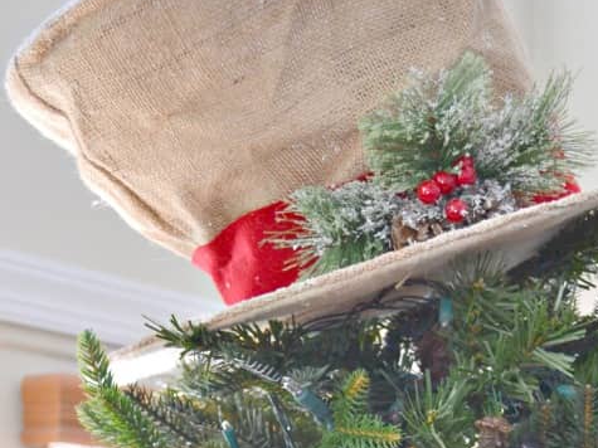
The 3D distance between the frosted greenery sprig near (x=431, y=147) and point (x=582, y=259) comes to 0.15 m.
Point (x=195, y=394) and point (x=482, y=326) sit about 0.26 m from each other.
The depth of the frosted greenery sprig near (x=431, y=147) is 1.46 m.
